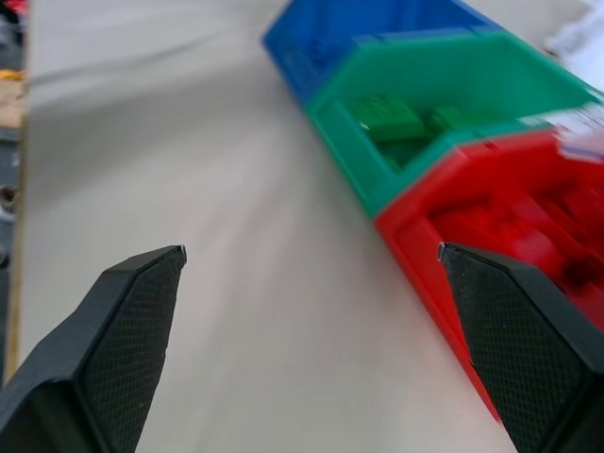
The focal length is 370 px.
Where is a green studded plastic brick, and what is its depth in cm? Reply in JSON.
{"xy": [384, 117], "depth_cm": 27.7}
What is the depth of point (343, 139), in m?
0.264
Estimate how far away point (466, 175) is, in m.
0.191
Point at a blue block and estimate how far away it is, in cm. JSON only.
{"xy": [313, 35], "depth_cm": 36.0}
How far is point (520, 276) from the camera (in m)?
0.073
